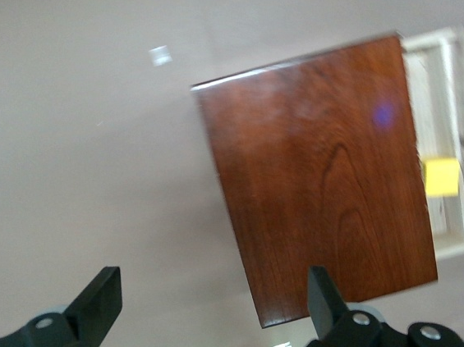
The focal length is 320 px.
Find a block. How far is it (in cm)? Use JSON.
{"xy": [440, 176], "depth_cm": 46.4}
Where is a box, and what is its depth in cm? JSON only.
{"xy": [323, 175], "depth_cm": 40.4}
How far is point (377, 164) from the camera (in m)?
0.40
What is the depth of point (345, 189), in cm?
40.9
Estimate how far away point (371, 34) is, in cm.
57.8
